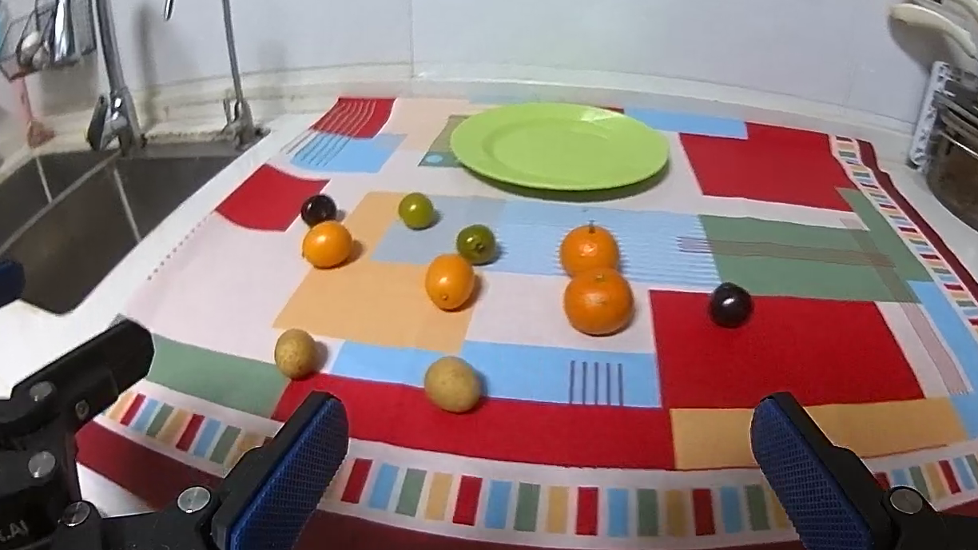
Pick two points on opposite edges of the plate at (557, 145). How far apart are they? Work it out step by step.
Physical size ≈ 21.8 cm
Edge pixels: (449, 140), (670, 157)
Size in the image = √((670 - 449)² + (157 - 140)²) = 222 px
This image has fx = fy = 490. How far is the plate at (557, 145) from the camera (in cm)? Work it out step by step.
Distance = focal length × physical size / size in the image = 490 × 21.8 / 222 = 48.1 cm
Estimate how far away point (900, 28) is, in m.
0.49
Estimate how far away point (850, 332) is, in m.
0.30
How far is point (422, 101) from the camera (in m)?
0.59
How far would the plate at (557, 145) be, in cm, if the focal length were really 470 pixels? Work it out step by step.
Distance = focal length × physical size / size in the image = 470 × 21.8 / 222 = 46.2 cm
